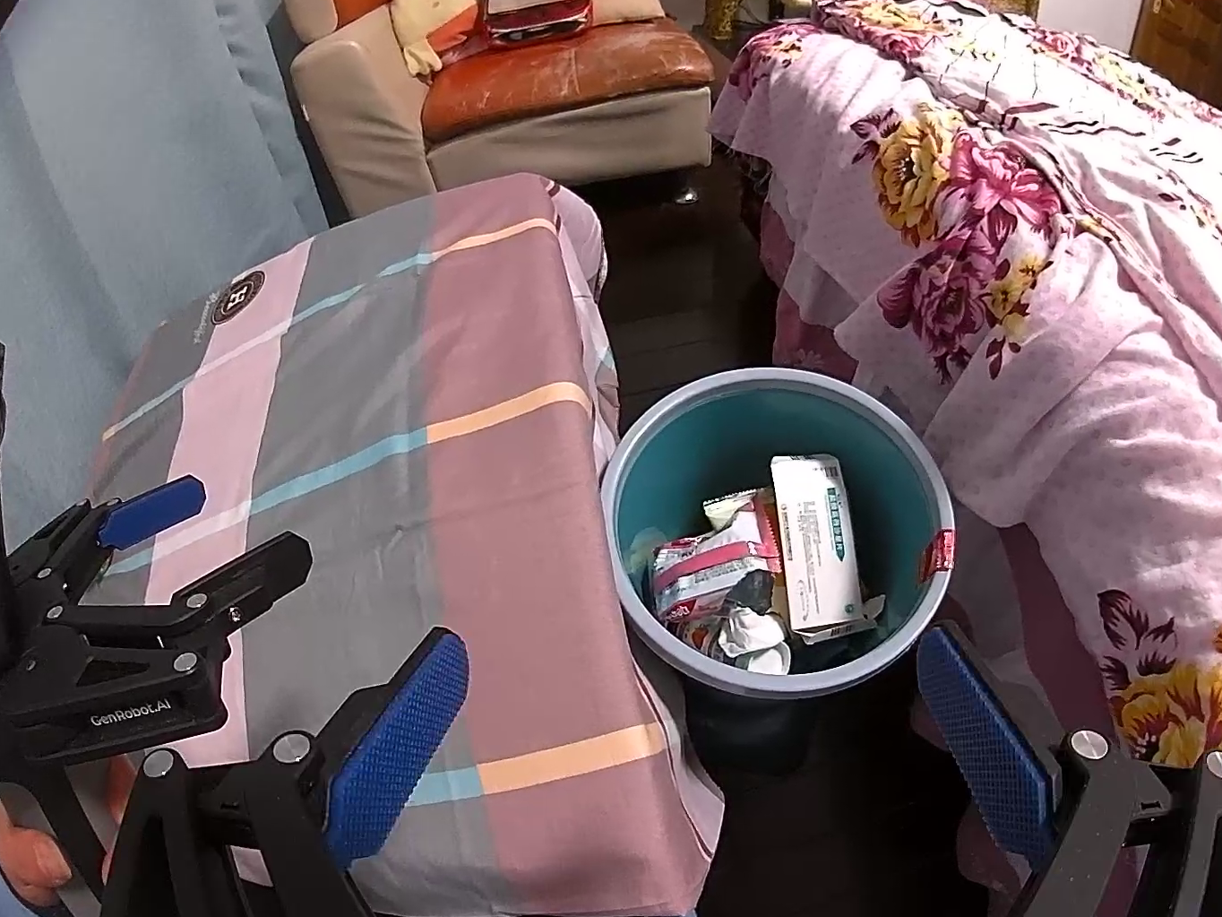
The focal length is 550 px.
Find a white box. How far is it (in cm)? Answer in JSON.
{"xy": [813, 540], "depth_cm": 40.9}
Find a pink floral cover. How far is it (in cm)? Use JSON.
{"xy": [1105, 258], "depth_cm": 27.8}
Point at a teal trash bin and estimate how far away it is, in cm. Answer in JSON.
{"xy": [916, 473], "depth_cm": 36.5}
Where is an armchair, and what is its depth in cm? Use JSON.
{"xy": [522, 79], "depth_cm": 91.3}
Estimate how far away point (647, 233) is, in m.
1.248
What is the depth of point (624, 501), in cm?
37.0
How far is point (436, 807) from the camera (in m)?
0.210
